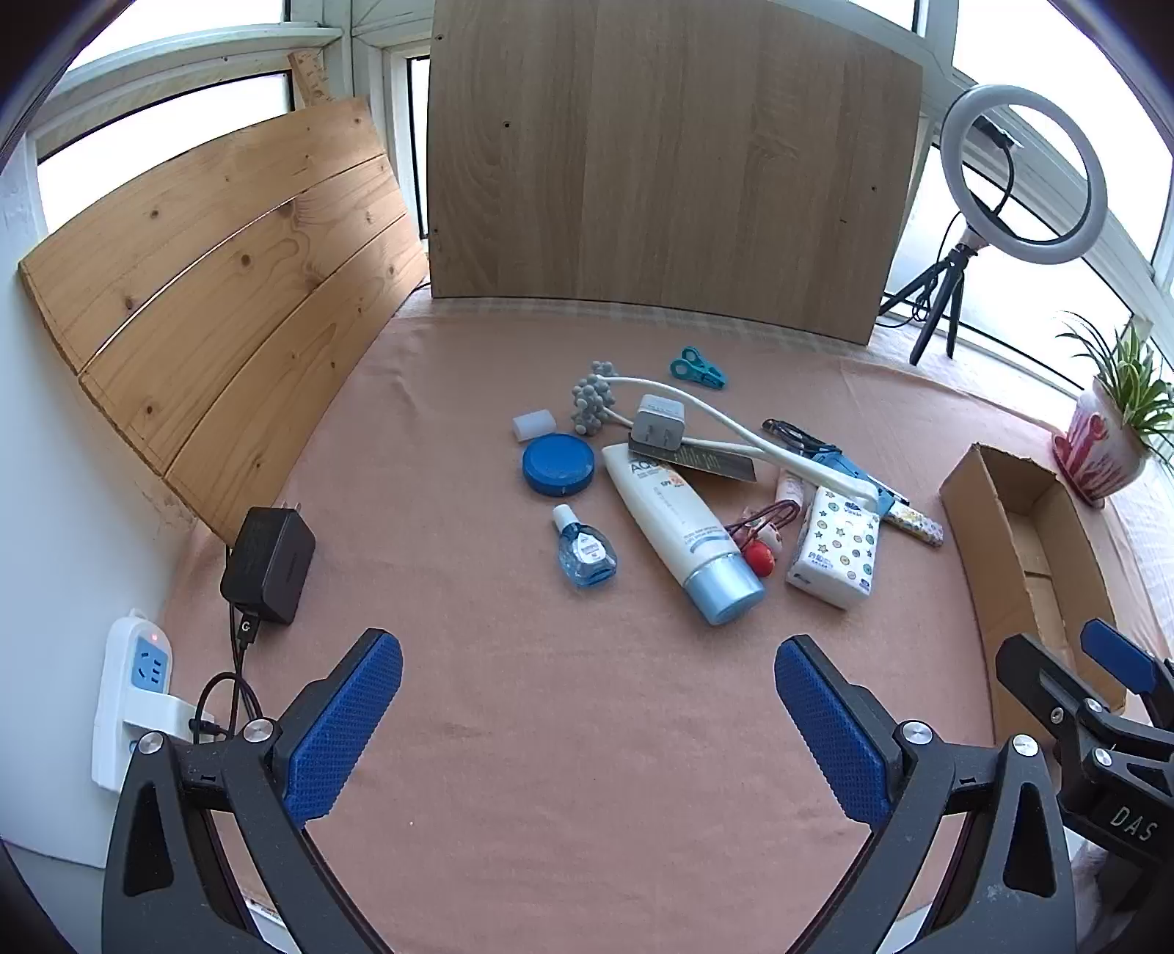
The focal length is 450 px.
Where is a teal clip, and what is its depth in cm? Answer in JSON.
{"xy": [698, 369], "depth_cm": 38.3}
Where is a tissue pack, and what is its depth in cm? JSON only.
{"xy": [837, 547], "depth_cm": 25.7}
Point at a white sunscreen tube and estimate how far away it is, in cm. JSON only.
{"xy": [679, 525], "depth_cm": 26.1}
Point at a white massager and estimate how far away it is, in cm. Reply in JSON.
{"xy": [595, 397], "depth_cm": 31.1}
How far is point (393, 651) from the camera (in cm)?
10.6
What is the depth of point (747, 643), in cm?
24.7
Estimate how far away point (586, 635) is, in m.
0.246
